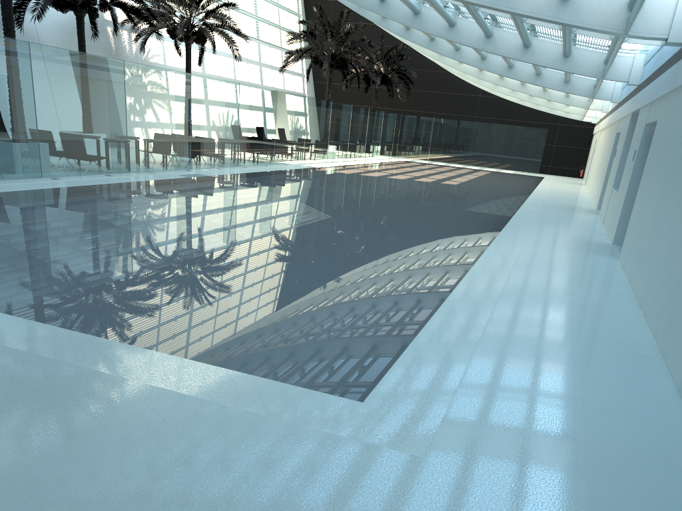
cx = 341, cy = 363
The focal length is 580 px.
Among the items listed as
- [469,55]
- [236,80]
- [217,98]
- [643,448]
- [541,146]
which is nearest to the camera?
[643,448]

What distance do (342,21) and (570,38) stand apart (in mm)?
18929

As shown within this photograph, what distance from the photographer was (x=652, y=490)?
3.24 meters

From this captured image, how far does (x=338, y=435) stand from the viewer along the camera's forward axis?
3465 millimetres

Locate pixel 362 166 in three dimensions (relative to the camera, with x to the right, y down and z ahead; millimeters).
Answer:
(1041, -9505, 27924)

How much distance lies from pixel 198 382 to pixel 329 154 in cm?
2581

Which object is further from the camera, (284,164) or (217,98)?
(284,164)

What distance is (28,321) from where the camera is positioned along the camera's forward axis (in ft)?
15.8

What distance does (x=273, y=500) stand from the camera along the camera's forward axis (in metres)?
2.82

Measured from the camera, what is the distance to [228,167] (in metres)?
19.7

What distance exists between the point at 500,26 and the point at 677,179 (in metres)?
9.60

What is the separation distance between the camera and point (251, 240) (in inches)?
347

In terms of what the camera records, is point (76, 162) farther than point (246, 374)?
Yes

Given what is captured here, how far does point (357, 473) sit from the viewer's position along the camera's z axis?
3107mm

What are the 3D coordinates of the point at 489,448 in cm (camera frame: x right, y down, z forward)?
(90, 51, 349)

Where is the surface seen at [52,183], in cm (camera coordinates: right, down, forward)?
(-611, -382, 1229)

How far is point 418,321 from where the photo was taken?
587 cm

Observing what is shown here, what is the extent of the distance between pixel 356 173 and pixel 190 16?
835cm

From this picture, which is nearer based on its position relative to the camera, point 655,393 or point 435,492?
point 435,492

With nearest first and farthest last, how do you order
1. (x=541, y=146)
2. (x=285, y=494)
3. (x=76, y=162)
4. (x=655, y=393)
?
(x=285, y=494) → (x=655, y=393) → (x=76, y=162) → (x=541, y=146)

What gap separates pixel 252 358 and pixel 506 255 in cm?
631

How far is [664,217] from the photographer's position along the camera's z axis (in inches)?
272

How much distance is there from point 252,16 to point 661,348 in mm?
34041
